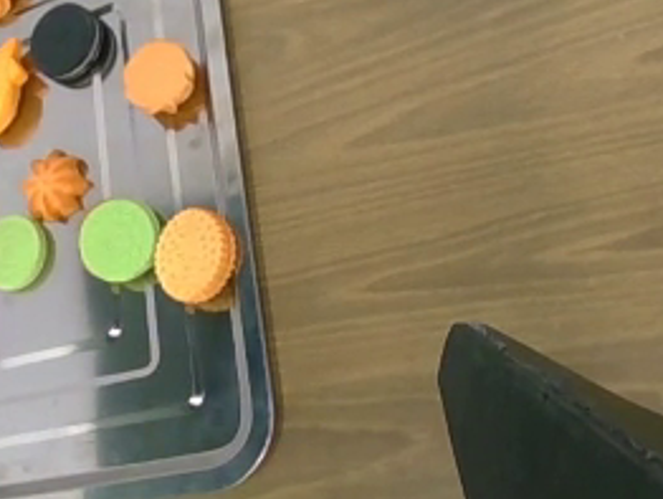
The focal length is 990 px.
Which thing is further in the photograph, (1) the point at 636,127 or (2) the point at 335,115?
(2) the point at 335,115

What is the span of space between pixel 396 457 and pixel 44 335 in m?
0.210

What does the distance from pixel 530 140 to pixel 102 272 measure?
22.1cm

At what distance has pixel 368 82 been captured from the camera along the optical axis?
499mm

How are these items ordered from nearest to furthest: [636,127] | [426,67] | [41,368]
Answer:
[636,127], [426,67], [41,368]

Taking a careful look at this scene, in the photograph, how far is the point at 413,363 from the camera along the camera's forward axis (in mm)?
459

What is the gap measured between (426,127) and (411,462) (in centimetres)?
15.5

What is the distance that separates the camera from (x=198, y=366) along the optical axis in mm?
497

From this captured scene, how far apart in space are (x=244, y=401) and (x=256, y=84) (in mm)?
165

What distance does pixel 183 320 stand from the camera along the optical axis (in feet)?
1.660

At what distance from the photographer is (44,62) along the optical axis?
1.841ft

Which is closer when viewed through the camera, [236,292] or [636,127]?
[636,127]

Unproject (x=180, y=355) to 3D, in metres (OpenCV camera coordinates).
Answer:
(-0.077, 0.054, 0.502)

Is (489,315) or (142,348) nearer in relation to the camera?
(489,315)

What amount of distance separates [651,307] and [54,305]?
0.994ft

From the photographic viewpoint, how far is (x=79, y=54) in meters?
0.554

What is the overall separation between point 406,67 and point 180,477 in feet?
0.746

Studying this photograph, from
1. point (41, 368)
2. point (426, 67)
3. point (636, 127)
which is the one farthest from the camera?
point (41, 368)

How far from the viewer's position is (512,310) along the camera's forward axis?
449 mm

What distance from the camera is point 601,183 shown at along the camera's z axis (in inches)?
17.64

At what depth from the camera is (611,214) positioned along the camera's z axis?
443 mm

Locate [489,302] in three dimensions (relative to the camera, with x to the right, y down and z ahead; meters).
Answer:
(0.068, 0.024, 0.453)

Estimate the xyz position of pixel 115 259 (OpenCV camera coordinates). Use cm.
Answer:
(-11.4, 0.5, 51.2)
